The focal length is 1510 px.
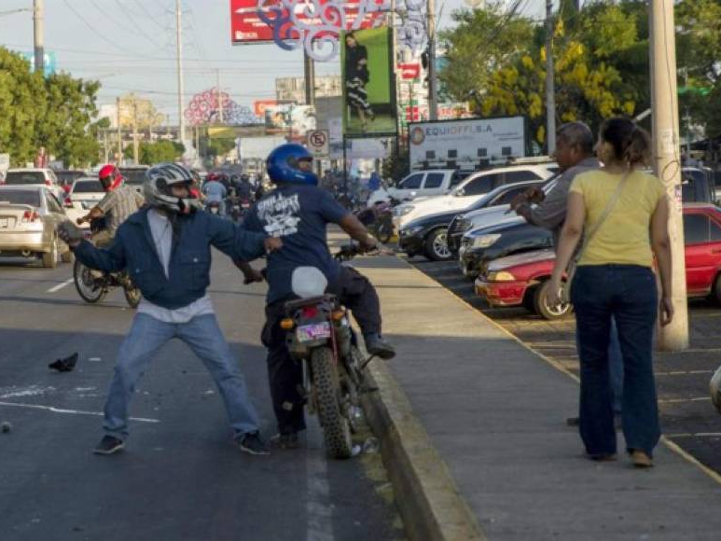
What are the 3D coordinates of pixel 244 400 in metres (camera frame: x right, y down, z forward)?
(-0.71, 0.80, 9.31)

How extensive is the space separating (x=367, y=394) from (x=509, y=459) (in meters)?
2.66

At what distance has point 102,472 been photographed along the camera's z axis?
8772 millimetres

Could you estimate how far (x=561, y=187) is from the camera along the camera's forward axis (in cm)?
908

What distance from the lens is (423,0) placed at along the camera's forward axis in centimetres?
5785

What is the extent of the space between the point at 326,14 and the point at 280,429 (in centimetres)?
6221

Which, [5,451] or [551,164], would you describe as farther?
[551,164]

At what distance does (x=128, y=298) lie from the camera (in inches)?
775

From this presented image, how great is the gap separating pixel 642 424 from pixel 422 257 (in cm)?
2505

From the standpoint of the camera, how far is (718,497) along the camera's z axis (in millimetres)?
7068

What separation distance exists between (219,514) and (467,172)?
4631 centimetres

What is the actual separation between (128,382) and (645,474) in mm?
3246

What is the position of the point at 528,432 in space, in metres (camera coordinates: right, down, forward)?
(1.01, 0.97, 9.06)

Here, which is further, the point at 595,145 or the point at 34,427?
the point at 34,427

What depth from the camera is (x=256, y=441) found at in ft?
30.6

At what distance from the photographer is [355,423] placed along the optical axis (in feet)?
32.5

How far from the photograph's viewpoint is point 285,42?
71.9m

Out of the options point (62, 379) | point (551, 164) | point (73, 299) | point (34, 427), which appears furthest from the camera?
point (551, 164)

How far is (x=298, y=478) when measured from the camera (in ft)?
28.4

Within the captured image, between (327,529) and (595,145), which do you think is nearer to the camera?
(327,529)

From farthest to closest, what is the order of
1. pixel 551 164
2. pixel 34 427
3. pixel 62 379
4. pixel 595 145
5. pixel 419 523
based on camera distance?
pixel 551 164 → pixel 62 379 → pixel 34 427 → pixel 595 145 → pixel 419 523

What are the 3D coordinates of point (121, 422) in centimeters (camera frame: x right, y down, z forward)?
(-146, 93, 924)

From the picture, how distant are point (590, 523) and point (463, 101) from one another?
6820 centimetres
